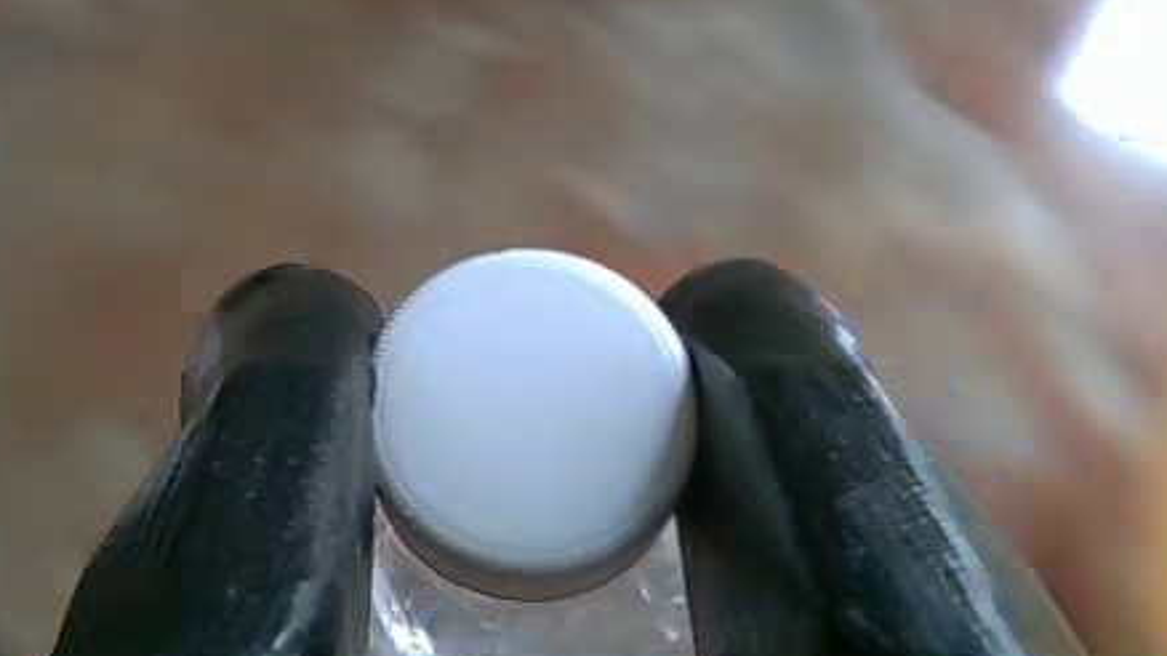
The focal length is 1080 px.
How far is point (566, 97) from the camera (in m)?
0.277
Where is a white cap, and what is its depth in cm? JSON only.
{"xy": [534, 377], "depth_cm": 8.7}
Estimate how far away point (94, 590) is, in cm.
6.3
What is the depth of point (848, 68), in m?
0.271
